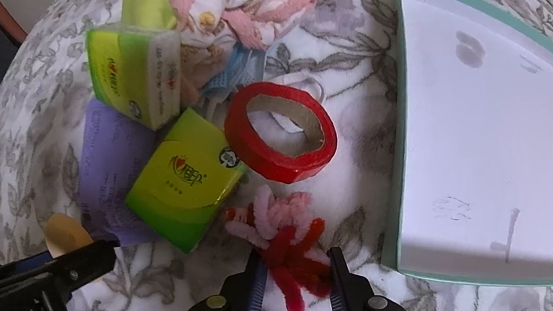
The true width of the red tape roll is 6 cm.
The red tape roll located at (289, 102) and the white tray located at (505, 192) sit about 15 cm from each other.
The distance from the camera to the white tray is 13 cm.
